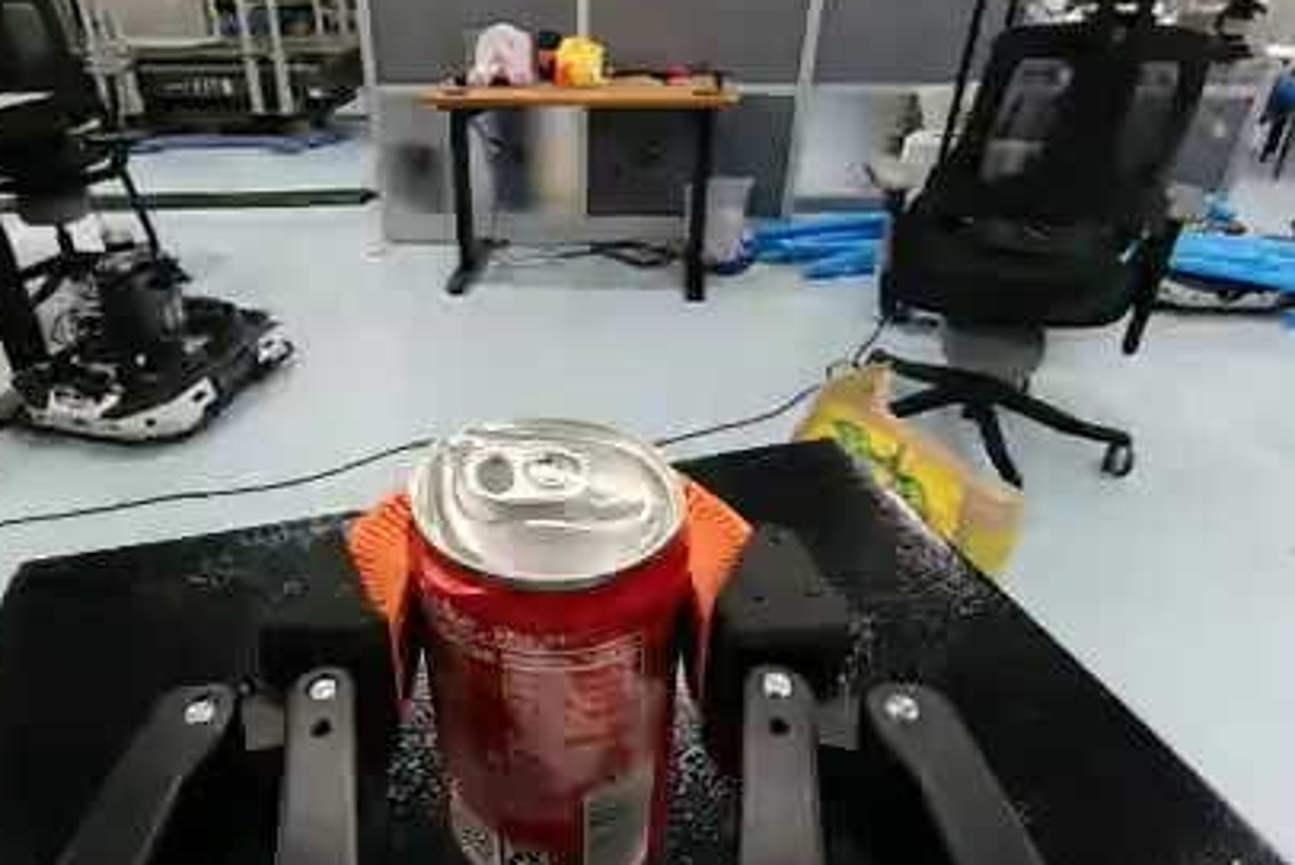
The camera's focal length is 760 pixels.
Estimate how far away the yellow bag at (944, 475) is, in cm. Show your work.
True span ≈ 44.0 cm
Endpoints: (824, 389), (1016, 526)
Apparent span = √((1016 - 824)² + (526 - 389)²) = 236 px
Depth = focal length · true span / apparent span = 760 · 44.0 / 236 = 141.7 cm
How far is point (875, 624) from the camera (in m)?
0.35
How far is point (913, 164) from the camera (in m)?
1.95
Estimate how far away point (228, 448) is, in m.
1.93
